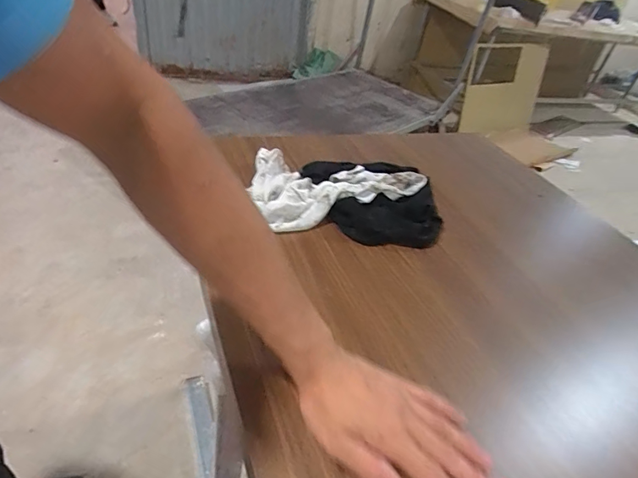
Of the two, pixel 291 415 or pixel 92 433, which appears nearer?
pixel 291 415

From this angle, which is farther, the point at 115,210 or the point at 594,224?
the point at 115,210

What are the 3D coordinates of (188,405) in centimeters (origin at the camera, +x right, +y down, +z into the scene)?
(-37.8, 48.5, 120.3)

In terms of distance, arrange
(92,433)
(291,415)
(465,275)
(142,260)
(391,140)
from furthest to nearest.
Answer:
(142,260) > (92,433) > (391,140) > (465,275) > (291,415)

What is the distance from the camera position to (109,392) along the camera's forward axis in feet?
4.10

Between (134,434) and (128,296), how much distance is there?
545mm

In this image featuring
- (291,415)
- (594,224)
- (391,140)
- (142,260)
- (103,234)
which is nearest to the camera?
(291,415)

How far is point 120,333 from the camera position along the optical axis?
1.41 meters

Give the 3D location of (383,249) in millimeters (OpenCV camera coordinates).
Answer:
(91, 14, 584)

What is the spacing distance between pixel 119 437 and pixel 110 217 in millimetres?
1159

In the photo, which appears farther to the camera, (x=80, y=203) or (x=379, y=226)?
(x=80, y=203)

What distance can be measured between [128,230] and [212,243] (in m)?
1.84

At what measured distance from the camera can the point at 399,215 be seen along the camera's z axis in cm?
62.2

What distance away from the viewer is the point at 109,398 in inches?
48.52

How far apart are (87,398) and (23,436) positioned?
169 mm

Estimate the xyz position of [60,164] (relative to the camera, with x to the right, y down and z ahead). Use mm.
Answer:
(-1285, -371, 2060)

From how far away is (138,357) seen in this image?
4.402 ft

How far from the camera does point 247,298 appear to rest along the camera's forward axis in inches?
13.20

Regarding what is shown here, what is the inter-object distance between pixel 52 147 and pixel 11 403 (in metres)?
1.36

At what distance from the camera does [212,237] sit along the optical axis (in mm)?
314

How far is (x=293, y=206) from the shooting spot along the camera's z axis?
1.912 feet

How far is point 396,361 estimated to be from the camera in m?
0.44

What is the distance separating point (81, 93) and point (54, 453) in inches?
46.96
